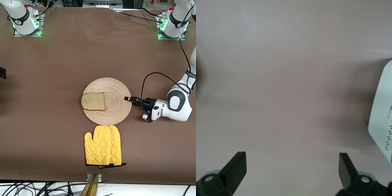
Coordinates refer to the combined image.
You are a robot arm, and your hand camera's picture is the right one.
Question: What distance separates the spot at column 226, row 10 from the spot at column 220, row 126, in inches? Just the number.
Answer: 14.0

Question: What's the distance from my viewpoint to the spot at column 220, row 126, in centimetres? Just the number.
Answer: 54.4

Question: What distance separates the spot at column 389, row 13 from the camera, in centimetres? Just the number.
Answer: 39.3

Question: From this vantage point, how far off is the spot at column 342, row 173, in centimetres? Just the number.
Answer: 13.1

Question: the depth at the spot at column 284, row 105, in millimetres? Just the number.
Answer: 496

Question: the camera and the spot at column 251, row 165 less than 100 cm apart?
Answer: yes

